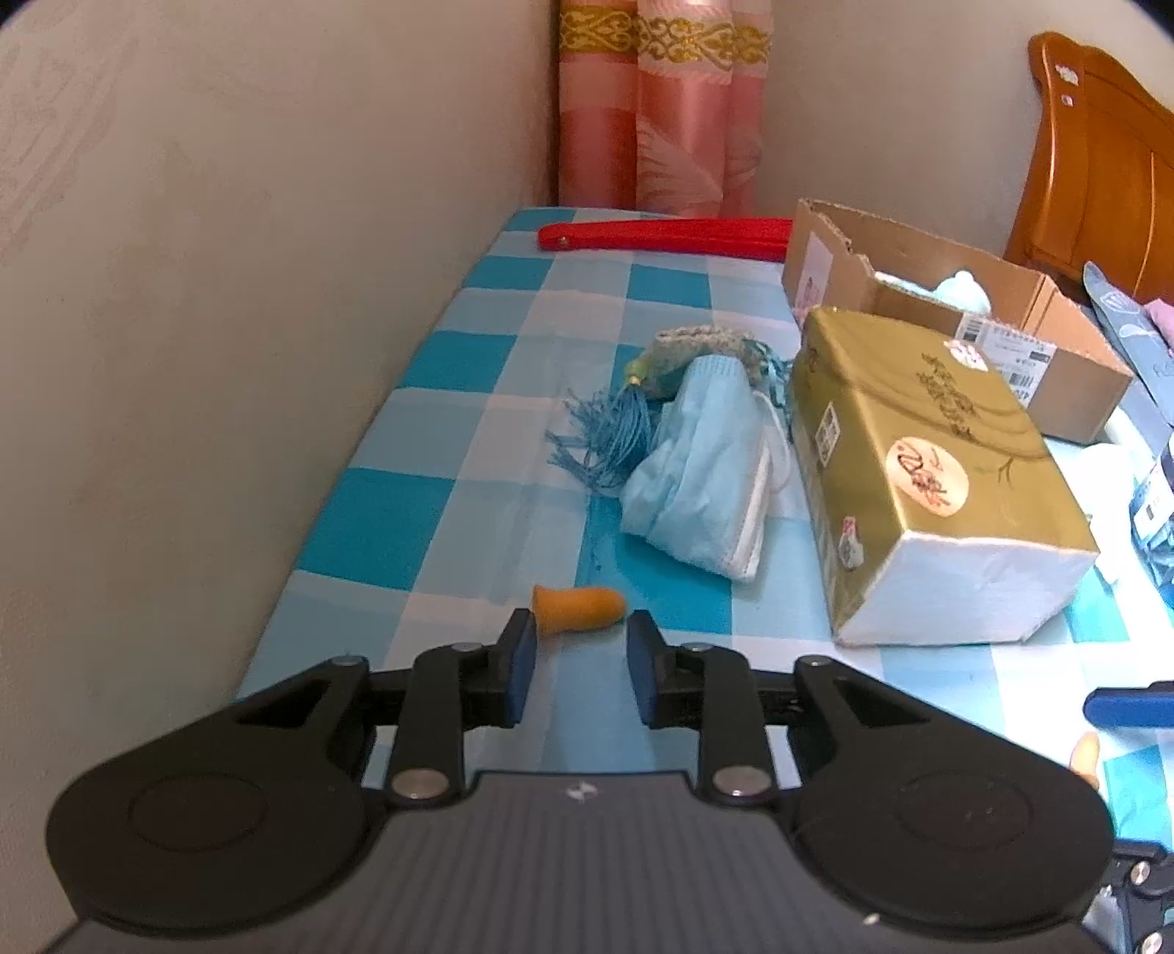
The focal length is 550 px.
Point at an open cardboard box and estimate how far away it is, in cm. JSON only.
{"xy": [947, 323], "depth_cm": 21.7}
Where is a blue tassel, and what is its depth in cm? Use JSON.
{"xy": [606, 437], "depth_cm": 22.2}
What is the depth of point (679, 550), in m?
0.184
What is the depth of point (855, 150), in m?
0.850
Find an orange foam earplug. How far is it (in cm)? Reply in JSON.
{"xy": [578, 607], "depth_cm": 16.6}
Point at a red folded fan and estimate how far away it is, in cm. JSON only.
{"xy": [665, 237], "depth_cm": 38.0}
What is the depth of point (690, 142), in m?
0.442
